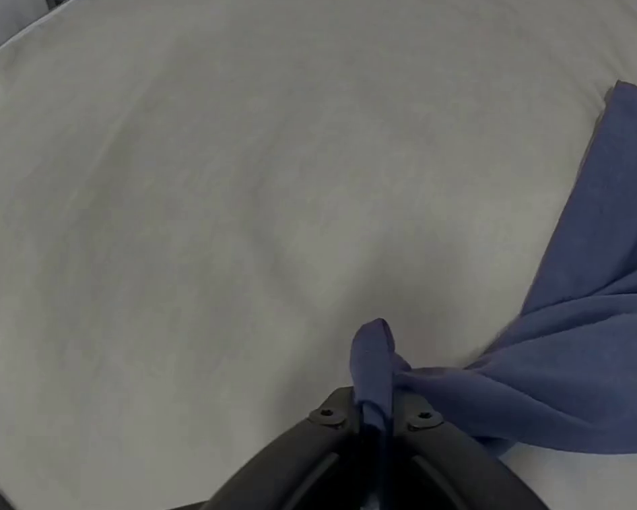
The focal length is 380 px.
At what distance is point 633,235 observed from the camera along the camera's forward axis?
6.22 inches

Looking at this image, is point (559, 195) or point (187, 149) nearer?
point (559, 195)

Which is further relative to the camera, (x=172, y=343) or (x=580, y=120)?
(x=580, y=120)

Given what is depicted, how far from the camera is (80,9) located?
41.1cm

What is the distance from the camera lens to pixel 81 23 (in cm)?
37.5

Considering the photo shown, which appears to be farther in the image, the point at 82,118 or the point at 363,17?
the point at 363,17

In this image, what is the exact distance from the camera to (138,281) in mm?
173

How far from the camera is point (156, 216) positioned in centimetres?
19.3

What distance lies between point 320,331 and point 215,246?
0.217 ft

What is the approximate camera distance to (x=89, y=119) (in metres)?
0.250

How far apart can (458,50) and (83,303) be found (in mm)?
317

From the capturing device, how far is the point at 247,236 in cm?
18.2

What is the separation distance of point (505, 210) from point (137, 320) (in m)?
0.186

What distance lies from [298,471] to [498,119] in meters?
0.234

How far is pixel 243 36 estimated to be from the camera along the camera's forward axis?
0.299m

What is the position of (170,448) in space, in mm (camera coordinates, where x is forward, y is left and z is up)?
(132, 59, -75)

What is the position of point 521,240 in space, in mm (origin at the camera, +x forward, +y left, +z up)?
(170, -99, 6)

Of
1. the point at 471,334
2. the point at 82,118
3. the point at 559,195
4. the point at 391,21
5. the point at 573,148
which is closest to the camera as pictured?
the point at 471,334

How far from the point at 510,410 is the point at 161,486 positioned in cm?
13.3

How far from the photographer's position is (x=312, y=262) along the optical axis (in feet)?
0.566

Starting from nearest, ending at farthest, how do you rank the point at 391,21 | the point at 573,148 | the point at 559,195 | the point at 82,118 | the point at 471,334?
the point at 471,334
the point at 559,195
the point at 573,148
the point at 82,118
the point at 391,21

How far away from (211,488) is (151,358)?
5.8 cm

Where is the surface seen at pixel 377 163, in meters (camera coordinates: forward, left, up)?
(0.203, -0.032, 0.050)
